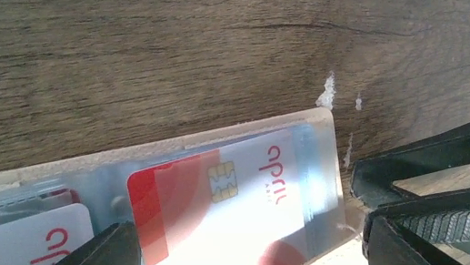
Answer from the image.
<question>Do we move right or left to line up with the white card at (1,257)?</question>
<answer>left</answer>
